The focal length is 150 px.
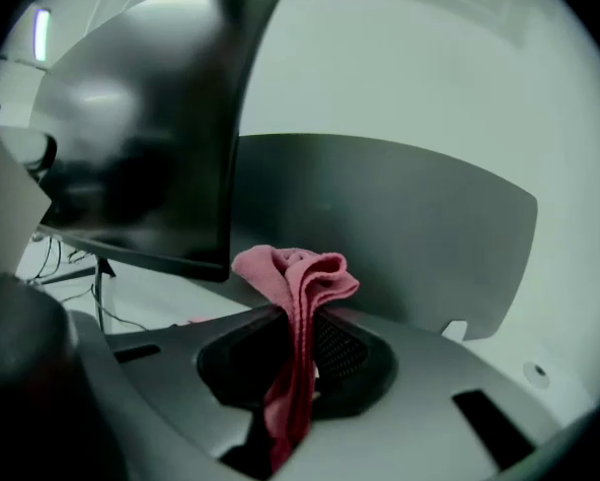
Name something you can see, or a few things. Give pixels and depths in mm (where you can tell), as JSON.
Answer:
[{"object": "monitor", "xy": [145, 128]}, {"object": "cloth", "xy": [298, 280], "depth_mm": 100}]

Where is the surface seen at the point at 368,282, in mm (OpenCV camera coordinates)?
(79, 50, 167)

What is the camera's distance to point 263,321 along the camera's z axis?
0.08 meters

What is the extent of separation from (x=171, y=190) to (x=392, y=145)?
222 mm

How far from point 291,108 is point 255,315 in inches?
9.58

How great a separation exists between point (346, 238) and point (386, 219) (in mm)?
49

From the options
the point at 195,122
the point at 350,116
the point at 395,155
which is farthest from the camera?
the point at 350,116

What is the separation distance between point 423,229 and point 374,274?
2.90 inches

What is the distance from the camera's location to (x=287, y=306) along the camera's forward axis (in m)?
0.10

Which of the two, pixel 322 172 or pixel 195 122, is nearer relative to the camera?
pixel 195 122

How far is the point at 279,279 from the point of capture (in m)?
0.10

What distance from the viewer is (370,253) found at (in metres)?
0.16

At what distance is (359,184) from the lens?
15.2 centimetres

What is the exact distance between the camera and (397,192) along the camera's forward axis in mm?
142

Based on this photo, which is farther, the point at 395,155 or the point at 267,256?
the point at 395,155

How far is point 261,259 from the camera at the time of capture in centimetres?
10.9

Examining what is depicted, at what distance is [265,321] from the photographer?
7.8 centimetres

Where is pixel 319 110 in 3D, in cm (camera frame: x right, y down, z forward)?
(2.7, -17.3, 16.3)
